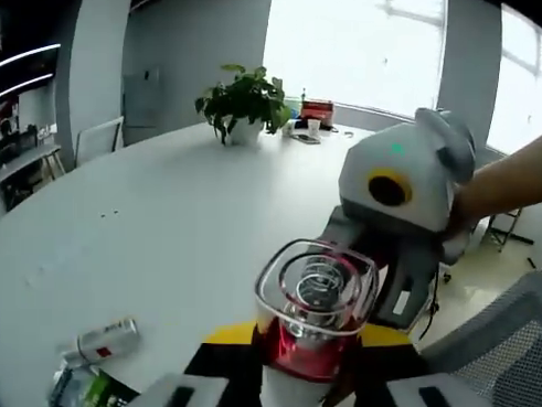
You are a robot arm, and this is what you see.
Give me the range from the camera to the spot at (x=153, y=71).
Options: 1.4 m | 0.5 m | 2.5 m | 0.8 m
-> 2.5 m
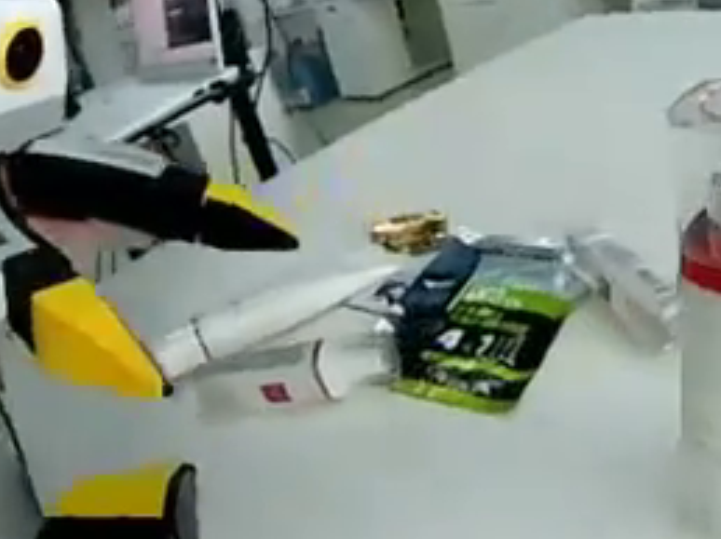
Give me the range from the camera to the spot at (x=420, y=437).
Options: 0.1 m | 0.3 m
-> 0.3 m
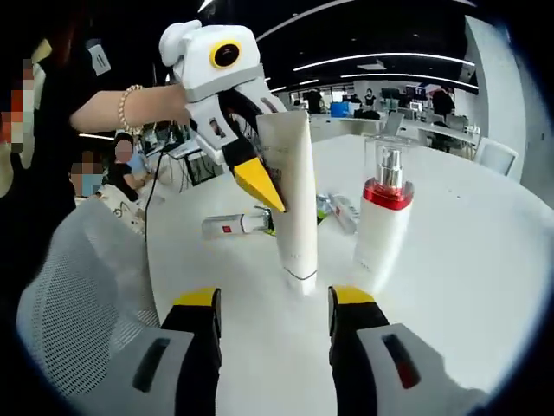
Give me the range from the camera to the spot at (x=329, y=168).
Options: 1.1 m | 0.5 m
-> 0.5 m
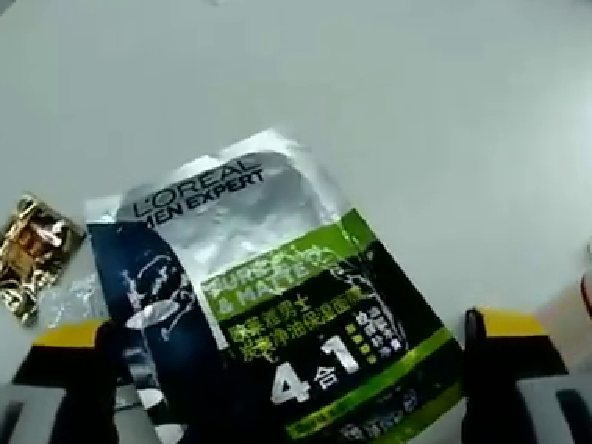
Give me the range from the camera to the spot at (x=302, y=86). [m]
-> 0.2 m
